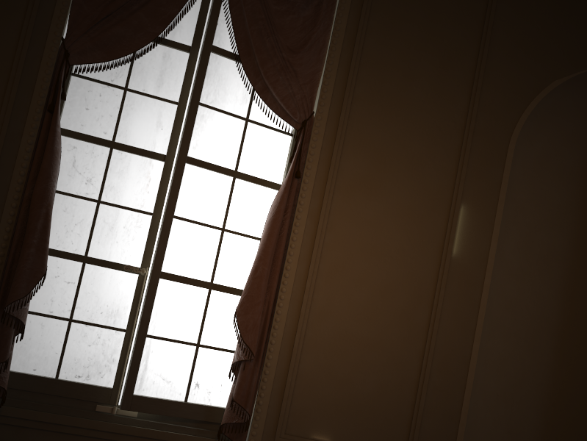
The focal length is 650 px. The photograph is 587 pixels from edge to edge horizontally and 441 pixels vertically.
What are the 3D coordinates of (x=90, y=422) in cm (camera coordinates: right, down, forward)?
(-103, 102, 326)

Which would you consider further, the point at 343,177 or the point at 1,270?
the point at 343,177

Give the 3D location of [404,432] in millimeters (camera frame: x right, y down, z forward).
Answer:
(553, 1056, 3174)

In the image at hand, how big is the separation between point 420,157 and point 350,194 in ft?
1.36

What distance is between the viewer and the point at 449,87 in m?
3.50

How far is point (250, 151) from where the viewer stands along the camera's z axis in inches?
143

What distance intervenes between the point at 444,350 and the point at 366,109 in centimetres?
133

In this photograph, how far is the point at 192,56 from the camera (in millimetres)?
3636

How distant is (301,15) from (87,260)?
5.67 ft

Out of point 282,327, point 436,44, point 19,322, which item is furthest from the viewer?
point 436,44

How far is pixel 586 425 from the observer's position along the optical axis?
3332 millimetres

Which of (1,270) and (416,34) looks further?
(416,34)

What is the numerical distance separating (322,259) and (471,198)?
0.83m

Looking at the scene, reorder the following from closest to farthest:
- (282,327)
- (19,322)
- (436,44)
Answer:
1. (19,322)
2. (282,327)
3. (436,44)

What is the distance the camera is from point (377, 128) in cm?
349

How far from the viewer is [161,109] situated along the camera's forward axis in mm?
3582

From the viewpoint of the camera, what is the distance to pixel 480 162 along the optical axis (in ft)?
11.1

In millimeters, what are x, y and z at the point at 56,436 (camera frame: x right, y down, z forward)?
(-1198, 1095, 3252)

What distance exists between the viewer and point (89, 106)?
349 centimetres

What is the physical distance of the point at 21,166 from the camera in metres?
3.11

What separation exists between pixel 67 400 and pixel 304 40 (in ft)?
7.35

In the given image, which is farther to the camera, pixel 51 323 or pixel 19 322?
pixel 51 323

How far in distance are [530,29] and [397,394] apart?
202 cm
